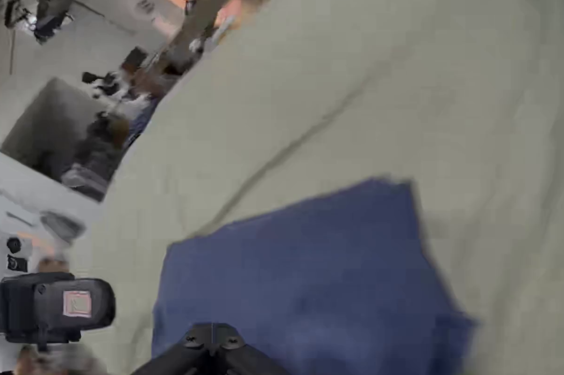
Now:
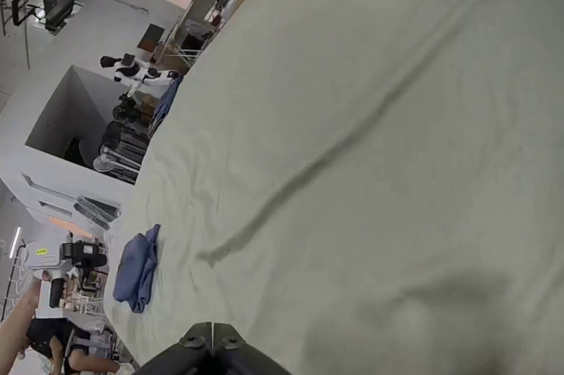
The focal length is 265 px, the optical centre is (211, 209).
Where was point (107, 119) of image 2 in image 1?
[80, 136]
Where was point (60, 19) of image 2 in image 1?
[49, 28]
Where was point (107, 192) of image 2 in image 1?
[72, 209]
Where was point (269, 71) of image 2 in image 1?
[246, 89]
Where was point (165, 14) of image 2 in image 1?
[150, 39]
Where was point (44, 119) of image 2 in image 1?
[19, 127]
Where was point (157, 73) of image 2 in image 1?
[135, 95]
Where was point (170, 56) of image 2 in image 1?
[149, 80]
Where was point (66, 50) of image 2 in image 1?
[50, 60]
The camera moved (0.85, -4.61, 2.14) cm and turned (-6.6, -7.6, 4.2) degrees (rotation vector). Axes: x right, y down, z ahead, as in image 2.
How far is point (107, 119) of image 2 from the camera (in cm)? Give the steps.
Match in image 1: (80, 136)
Lens distortion: too large to triangulate
Estimated depth ≈ 568.9 cm
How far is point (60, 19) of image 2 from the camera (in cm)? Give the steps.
Match in image 1: (49, 28)
Lens distortion: too large to triangulate
Estimated depth ≈ 428.6 cm
